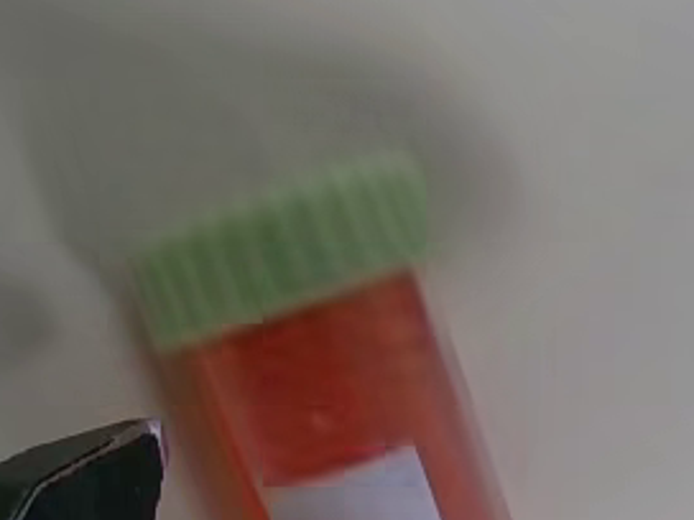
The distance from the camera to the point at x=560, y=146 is 14.5 cm.
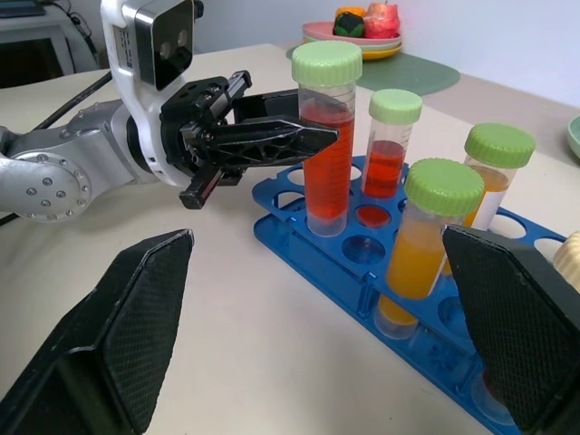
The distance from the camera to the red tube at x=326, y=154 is 20.1 cm.
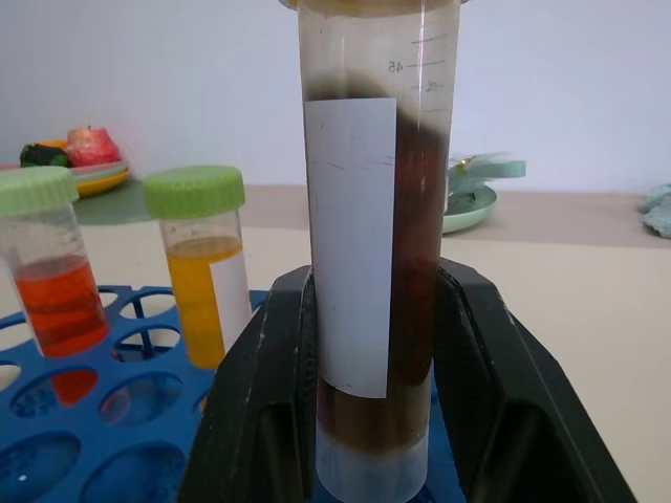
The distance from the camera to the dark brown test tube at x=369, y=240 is 7.3 cm.
